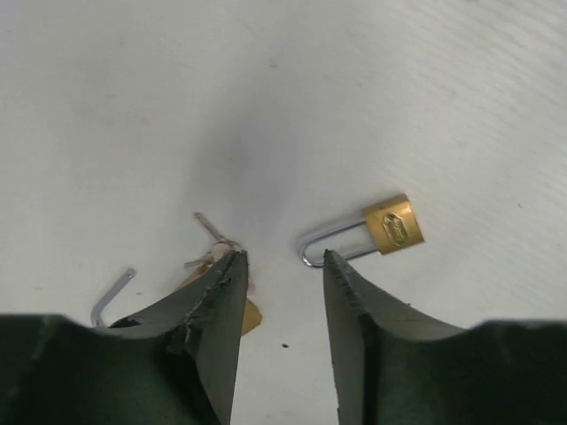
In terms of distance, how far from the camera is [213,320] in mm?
85

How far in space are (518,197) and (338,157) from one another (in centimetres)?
10.0

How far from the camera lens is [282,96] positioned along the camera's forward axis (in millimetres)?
182

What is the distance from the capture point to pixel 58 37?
18.6 cm

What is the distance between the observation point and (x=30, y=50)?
19.2 centimetres

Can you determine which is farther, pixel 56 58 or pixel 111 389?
pixel 56 58

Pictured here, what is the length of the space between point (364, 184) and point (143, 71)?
137 mm

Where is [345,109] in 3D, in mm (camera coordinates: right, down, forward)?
(32, -55, 180)

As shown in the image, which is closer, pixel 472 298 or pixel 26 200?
pixel 472 298

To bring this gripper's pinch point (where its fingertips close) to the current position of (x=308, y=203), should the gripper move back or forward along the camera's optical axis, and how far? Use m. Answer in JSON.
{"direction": "forward", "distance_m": 0.059}

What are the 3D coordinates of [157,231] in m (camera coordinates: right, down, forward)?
(-0.086, 0.011, 0.237)

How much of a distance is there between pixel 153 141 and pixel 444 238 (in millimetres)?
182

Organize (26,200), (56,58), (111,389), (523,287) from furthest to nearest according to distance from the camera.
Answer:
(26,200) → (523,287) → (56,58) → (111,389)

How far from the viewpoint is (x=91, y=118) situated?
0.20 metres

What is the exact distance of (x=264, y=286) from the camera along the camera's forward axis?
24.4cm

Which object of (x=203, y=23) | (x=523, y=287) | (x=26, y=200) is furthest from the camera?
(x=26, y=200)

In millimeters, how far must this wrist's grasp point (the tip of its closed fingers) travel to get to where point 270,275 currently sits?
93

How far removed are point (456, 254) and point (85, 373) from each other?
0.696 ft

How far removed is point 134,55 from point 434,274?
0.709ft

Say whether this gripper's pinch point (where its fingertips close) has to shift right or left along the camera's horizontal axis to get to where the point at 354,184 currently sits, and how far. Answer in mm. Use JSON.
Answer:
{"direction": "right", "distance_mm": 40}

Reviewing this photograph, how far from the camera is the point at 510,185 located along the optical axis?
7.26 inches

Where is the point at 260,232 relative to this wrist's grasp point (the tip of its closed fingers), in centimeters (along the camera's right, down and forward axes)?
(-1.5, -0.7, 7.4)

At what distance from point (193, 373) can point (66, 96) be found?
20.0cm

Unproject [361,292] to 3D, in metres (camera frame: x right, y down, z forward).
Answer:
(0.021, 0.021, 0.096)

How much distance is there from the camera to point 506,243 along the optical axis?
200 mm

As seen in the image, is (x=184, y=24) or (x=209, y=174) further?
(x=209, y=174)

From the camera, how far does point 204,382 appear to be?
7.6cm
